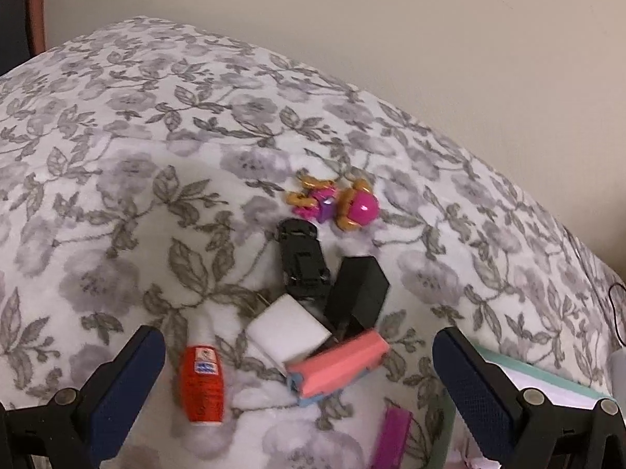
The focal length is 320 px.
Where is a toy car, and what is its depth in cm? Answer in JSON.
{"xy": [302, 259], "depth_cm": 24.3}
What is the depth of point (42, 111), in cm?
31.8
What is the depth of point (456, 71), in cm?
40.9
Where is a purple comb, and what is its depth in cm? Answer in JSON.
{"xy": [391, 440], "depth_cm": 19.0}
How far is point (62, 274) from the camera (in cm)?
21.1
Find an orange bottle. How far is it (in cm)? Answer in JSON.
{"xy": [201, 374], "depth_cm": 18.3}
